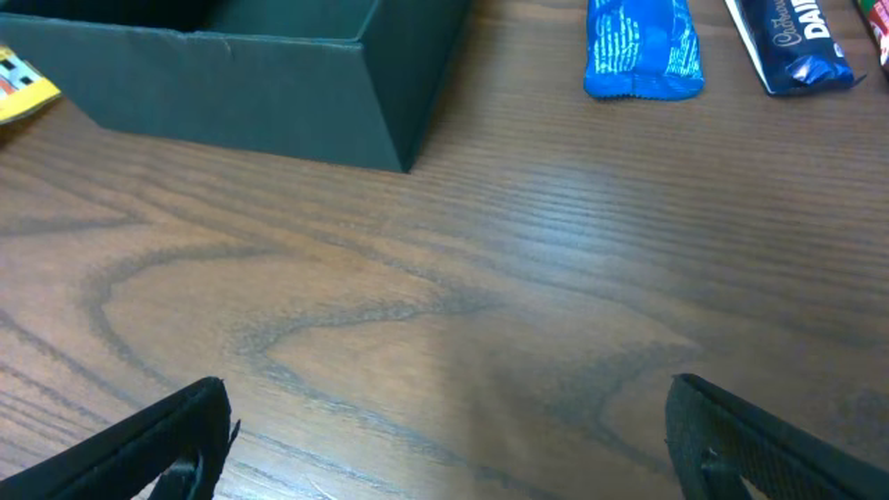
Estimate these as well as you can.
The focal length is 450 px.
Give the horizontal offset in the image from the fingertips to the yellow packet. Answer in centimeters. 27.3 centimeters to the left
in the cam frame, jaws up or down toward the yellow packet up
